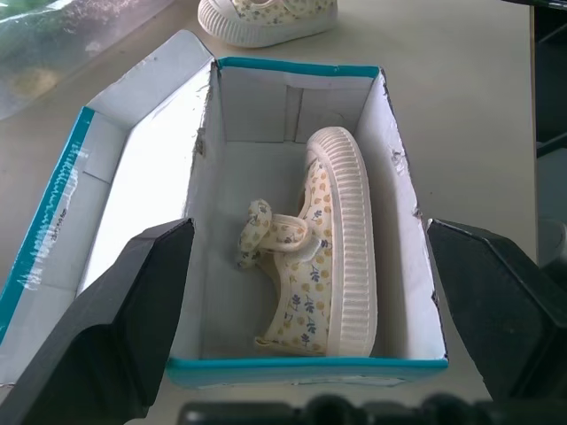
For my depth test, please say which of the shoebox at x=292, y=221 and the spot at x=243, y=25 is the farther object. The spot at x=243, y=25
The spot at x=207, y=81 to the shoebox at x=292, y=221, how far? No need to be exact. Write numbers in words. Ninety-nine millimetres
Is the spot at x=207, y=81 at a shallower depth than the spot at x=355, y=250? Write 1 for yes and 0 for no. 0
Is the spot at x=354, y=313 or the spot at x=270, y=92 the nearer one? The spot at x=354, y=313
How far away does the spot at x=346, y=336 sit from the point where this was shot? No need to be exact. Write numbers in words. One hundred sixty-one millimetres
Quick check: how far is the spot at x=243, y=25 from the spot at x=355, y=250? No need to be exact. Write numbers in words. Two hundred eighty-eight millimetres
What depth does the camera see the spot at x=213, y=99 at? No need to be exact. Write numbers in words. Two hundred seventeen millimetres
